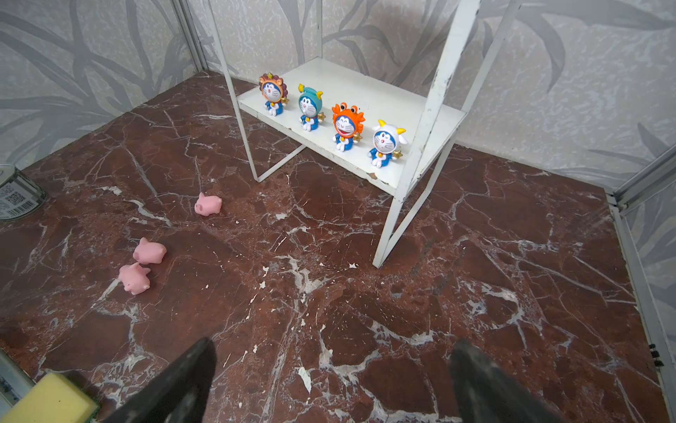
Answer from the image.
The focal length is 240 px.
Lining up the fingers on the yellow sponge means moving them 29.7 centimetres to the left and 20.2 centimetres down.
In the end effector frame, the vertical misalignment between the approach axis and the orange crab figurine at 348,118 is 5.6 centimetres up.
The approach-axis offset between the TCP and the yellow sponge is 8.5 centimetres.
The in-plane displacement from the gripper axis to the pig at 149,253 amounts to 27.5 centimetres to the left and 13.0 centimetres down.
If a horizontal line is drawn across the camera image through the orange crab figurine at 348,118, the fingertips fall below it.
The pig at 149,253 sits 38.9 centimetres from the gripper's fingertips.
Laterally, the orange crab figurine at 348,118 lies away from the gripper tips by 2.5 centimetres to the right.
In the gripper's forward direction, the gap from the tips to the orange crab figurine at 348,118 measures 22.0 centimetres.
